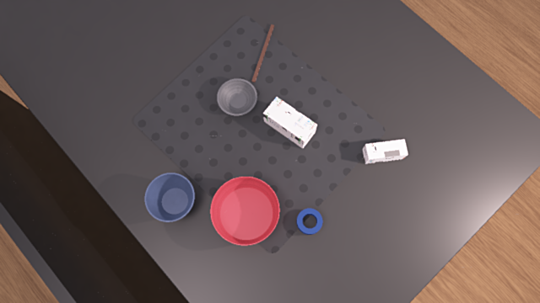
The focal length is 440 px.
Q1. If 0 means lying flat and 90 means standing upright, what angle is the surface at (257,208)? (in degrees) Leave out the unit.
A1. 0

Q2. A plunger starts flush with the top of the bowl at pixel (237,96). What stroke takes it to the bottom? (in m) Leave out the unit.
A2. 0.02

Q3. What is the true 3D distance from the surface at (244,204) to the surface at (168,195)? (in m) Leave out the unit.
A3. 0.17

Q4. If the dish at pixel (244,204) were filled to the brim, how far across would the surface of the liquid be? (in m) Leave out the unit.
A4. 0.14

